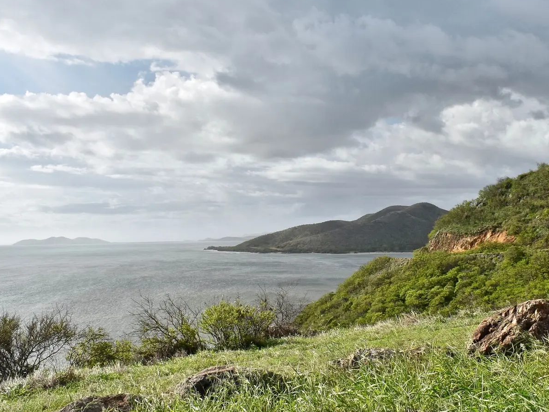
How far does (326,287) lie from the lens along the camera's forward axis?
161 feet

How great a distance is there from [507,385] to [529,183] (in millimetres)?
32671

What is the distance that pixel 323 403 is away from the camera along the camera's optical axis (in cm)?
443

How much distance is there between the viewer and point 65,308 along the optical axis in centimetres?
4167

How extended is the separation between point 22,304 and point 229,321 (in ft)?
123

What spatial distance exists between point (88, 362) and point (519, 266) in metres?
21.5

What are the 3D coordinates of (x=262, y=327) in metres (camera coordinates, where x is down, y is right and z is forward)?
(6.48, -0.55, 21.49)

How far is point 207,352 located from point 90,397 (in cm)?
913

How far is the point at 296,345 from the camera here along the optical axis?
14.2 meters

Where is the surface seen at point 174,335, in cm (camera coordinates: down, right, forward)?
(609, -454, 1944)

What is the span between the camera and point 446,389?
163 inches

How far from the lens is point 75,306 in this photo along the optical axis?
4389cm

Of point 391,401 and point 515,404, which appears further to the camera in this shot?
point 391,401

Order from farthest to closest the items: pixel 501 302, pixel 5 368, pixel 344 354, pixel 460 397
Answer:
1. pixel 5 368
2. pixel 501 302
3. pixel 344 354
4. pixel 460 397

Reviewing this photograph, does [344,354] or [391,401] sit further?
[344,354]

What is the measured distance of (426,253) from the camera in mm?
29779

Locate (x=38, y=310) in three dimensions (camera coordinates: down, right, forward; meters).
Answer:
(10.34, -22.69, 42.77)

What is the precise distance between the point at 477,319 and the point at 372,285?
16930mm

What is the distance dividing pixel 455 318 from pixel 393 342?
15.7 ft

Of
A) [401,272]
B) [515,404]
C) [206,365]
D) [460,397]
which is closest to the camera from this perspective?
[515,404]

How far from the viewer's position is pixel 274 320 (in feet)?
83.8

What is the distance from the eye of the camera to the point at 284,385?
19.4 feet

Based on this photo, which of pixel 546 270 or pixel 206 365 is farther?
pixel 546 270
